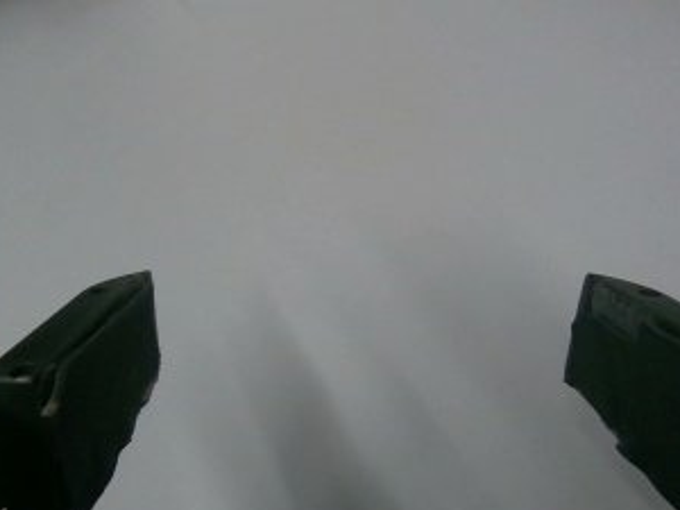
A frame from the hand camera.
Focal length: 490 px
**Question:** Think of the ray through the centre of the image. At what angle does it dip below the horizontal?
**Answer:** around 53 deg

